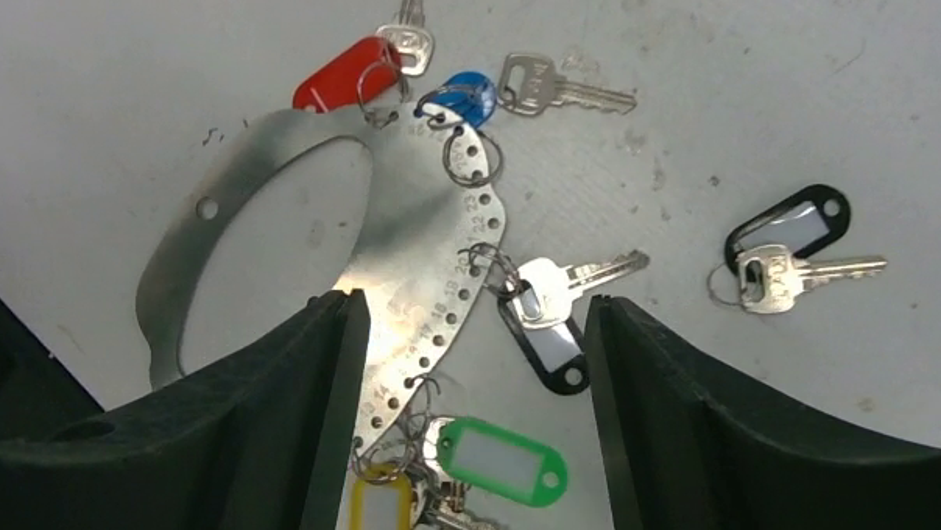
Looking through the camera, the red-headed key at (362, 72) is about 26 cm away.
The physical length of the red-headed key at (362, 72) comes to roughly 4 cm.
